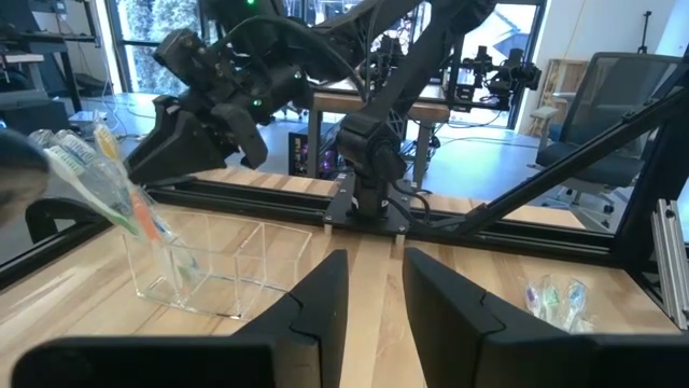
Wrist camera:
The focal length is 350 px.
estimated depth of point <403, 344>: 34 centimetres
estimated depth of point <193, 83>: 31 centimetres
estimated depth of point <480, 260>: 48 centimetres
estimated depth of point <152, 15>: 411 centimetres
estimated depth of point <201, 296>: 38 centimetres
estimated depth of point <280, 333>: 6 centimetres
